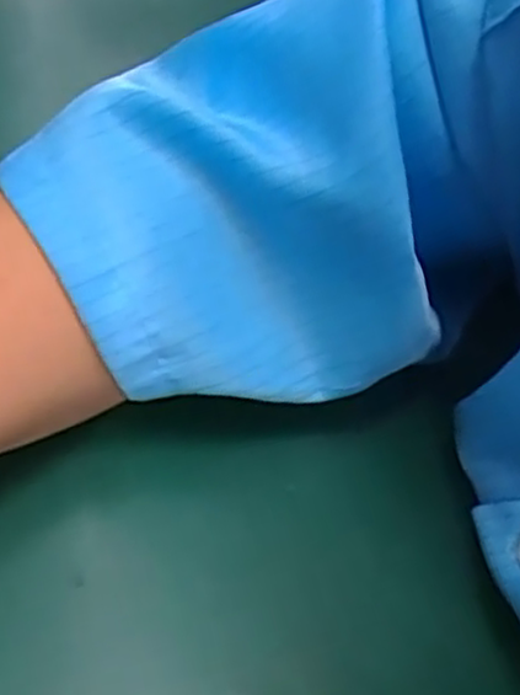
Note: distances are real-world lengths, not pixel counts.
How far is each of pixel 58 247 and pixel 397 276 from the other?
0.304ft

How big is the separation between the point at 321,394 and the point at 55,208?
0.318 ft

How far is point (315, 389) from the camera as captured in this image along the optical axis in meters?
0.261

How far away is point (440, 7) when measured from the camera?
0.211 meters

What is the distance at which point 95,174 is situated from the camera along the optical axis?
0.773ft

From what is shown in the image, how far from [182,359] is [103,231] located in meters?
0.042

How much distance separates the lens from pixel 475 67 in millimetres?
212

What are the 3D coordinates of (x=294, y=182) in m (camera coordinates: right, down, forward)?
(0.009, -0.044, 0.225)

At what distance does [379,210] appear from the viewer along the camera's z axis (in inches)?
8.85

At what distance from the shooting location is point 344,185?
0.223 m

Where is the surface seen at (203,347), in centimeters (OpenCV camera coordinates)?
(-1.7, 0.0, 24.2)

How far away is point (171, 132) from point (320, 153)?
0.145 ft

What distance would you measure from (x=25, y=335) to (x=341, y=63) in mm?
110

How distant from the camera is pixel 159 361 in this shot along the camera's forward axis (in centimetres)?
24.0

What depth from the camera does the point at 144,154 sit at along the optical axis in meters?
0.242

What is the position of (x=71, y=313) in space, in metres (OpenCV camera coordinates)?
(-0.051, -0.010, 0.226)

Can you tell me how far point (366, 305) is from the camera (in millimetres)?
243
